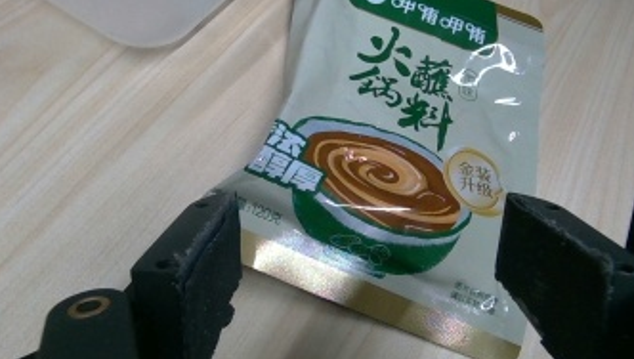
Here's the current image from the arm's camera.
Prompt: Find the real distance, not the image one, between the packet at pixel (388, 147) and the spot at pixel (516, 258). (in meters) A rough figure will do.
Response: 0.07 meters.

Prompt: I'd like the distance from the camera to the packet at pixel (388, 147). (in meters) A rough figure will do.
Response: 0.15 meters.

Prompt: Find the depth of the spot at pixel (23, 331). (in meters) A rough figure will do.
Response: 0.13 meters.

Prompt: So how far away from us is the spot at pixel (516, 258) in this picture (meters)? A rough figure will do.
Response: 0.09 meters.

